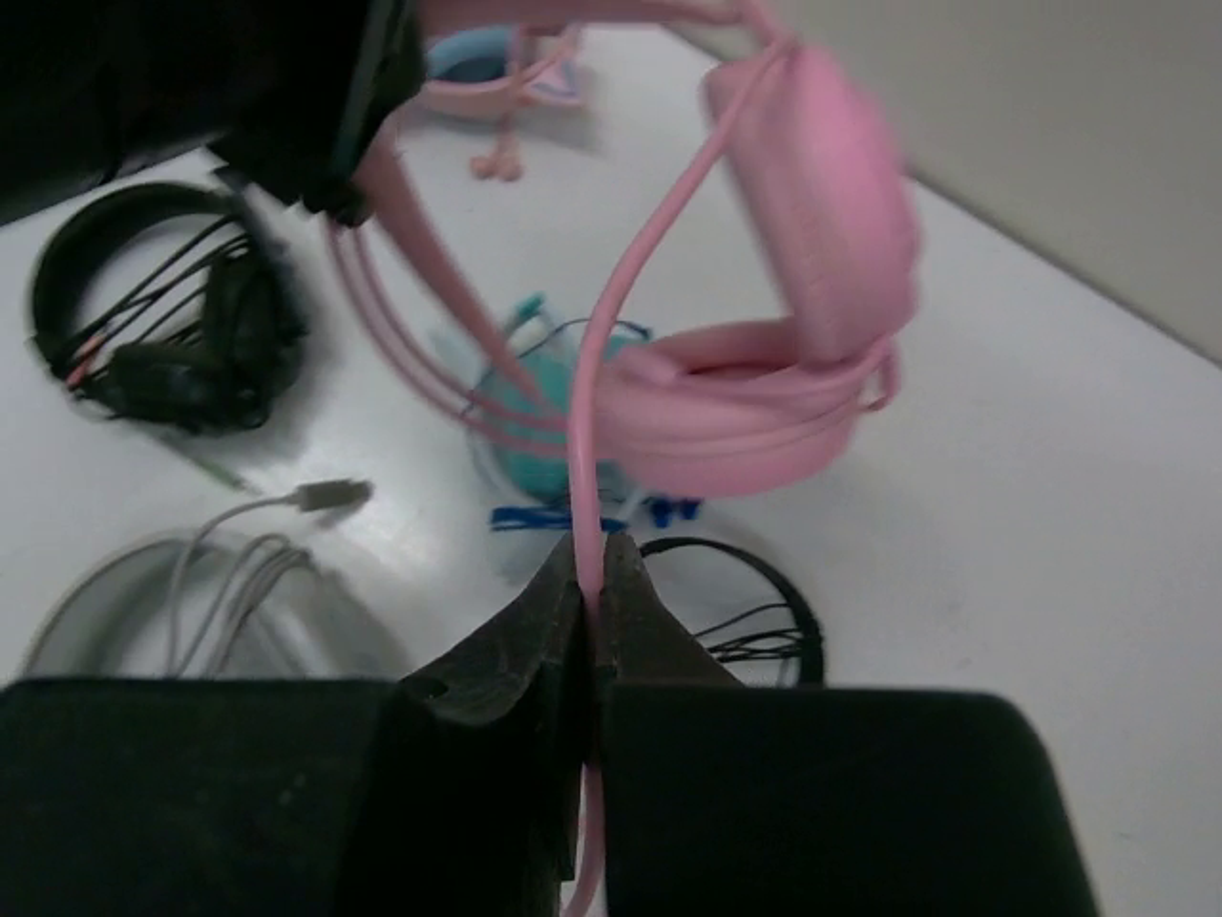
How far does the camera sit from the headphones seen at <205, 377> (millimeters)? 442mm from the camera.
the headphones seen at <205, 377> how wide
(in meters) About 0.172m across.
